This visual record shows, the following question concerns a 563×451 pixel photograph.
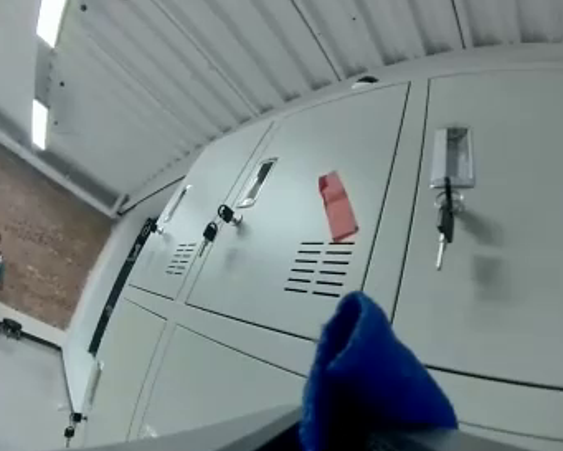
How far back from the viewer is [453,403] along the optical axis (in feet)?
0.352

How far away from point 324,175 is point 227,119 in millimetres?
2021

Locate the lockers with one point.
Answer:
(539,296)

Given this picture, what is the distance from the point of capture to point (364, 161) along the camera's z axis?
0.998 feet

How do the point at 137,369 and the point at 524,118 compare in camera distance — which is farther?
the point at 137,369

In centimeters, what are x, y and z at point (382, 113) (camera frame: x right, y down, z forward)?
(14.1, -17.1, 34.9)

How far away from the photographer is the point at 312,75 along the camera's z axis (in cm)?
150.5

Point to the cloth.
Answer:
(347, 397)

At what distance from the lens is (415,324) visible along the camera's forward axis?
156 mm

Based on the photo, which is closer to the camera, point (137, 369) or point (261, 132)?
point (137, 369)

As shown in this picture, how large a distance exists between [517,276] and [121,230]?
453.9 centimetres

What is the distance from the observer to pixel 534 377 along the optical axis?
0.282ft

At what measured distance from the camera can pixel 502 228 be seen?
6.20 inches

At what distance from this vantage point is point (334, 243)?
252mm

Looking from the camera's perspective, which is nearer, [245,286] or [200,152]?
[245,286]

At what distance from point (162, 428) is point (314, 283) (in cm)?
26.5

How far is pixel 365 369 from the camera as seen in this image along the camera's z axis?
0.069 meters

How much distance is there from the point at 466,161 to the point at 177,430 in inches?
17.13

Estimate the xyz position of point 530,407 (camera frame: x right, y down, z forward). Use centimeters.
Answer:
(14.8, 10.1, 7.7)
